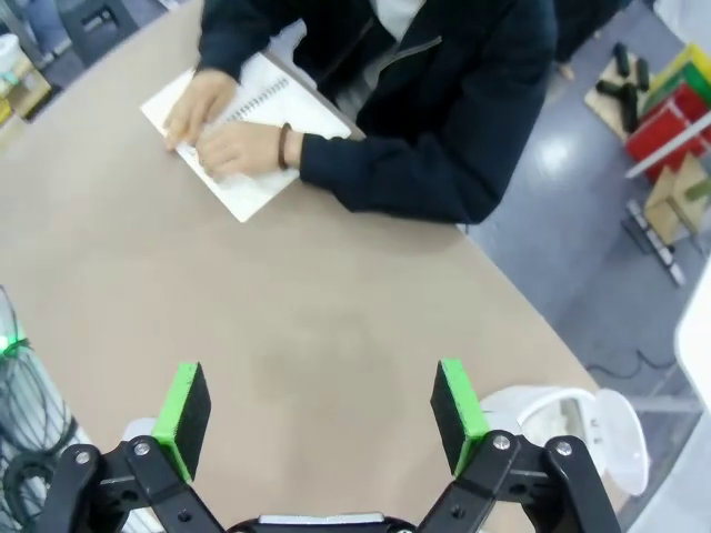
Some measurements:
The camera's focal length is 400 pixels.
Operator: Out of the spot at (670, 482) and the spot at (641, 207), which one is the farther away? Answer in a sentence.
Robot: Given the spot at (670, 482) and the spot at (641, 207), the farther one from the lens is the spot at (641, 207).
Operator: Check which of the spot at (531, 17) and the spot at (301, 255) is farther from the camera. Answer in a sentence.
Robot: Between the spot at (531, 17) and the spot at (301, 255), the object deeper in the scene is the spot at (301, 255).
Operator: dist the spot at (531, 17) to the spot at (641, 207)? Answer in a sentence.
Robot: The spot at (531, 17) and the spot at (641, 207) sit about 1731mm from each other.
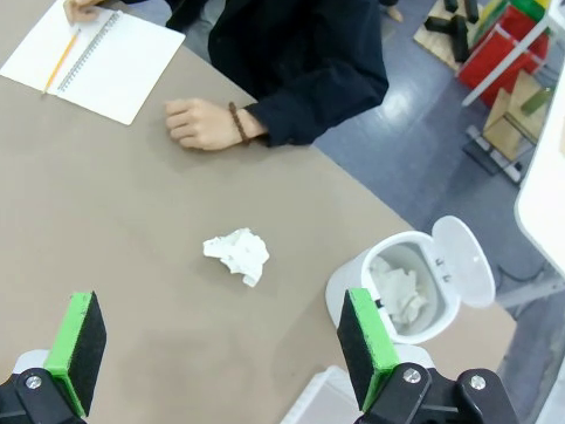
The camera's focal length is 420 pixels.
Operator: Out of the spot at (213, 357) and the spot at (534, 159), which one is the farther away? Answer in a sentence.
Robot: Given the spot at (213, 357) and the spot at (534, 159), the farther one from the lens is the spot at (534, 159).
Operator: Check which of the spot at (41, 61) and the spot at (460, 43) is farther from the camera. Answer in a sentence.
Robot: Between the spot at (41, 61) and the spot at (460, 43), the object deeper in the scene is the spot at (460, 43).
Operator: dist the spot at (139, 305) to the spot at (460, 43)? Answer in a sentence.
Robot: The spot at (139, 305) and the spot at (460, 43) sit about 2196mm from each other.
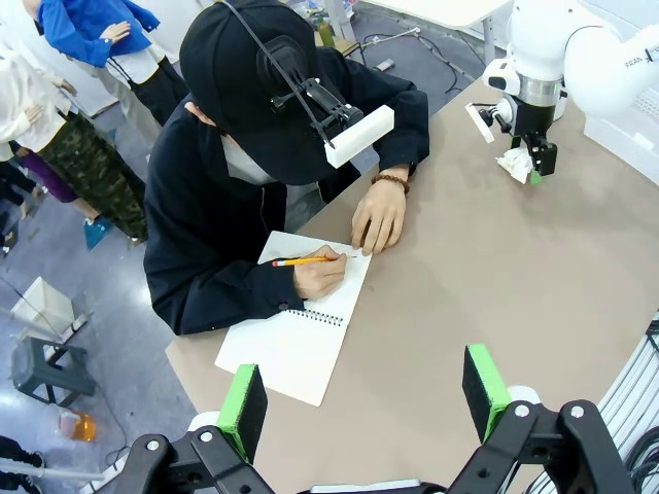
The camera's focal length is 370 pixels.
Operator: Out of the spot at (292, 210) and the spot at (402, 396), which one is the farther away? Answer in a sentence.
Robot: Given the spot at (292, 210) and the spot at (402, 396), the farther one from the lens is the spot at (292, 210).
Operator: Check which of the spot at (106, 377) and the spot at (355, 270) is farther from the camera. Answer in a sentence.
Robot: Between the spot at (106, 377) and the spot at (355, 270), the object deeper in the scene is the spot at (106, 377).
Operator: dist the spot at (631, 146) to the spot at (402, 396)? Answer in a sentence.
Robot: The spot at (631, 146) and the spot at (402, 396) sit about 630mm from each other.
